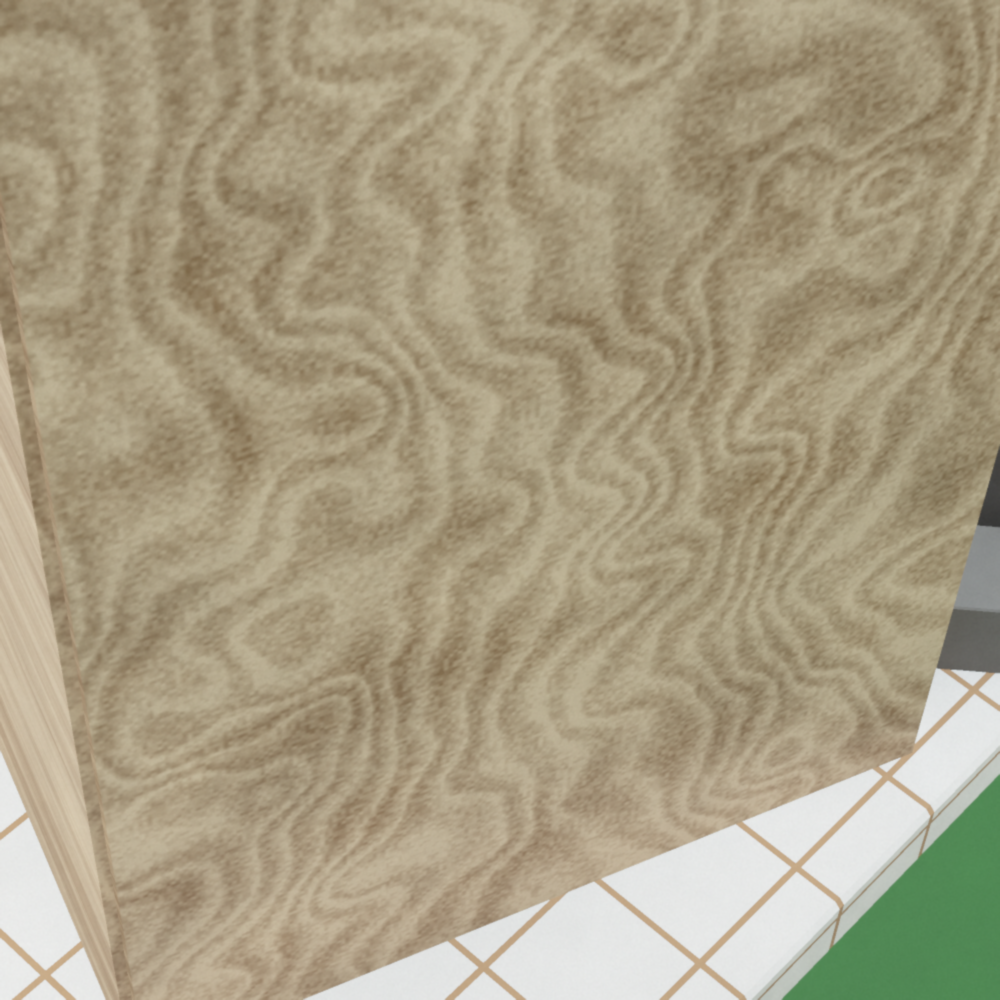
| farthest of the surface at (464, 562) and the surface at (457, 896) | the surface at (457, 896) |
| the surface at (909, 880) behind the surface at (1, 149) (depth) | 134.3 centimeters |
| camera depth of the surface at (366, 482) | 60.1 centimeters |
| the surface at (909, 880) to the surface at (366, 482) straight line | 128.7 centimeters |
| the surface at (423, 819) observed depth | 73.0 centimeters |
